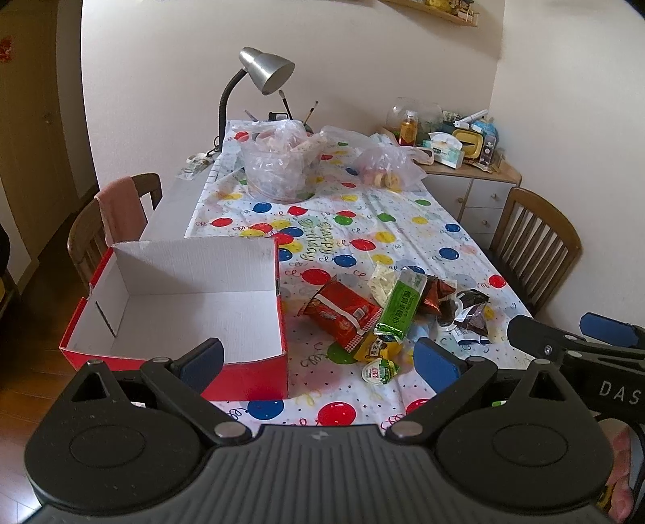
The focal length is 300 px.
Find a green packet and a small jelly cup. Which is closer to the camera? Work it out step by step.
Green packet: at (401, 308), depth ≈ 41.1 cm
Small jelly cup: at (379, 371), depth ≈ 35.9 cm
Compare the depths: 35.9 < 41.1
Closer to the camera: small jelly cup
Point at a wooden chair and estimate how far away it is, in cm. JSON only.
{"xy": [536, 242], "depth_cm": 96.6}
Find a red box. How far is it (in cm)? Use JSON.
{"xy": [177, 306], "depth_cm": 42.9}
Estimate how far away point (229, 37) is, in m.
0.785
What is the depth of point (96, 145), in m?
0.893
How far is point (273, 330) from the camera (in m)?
0.415
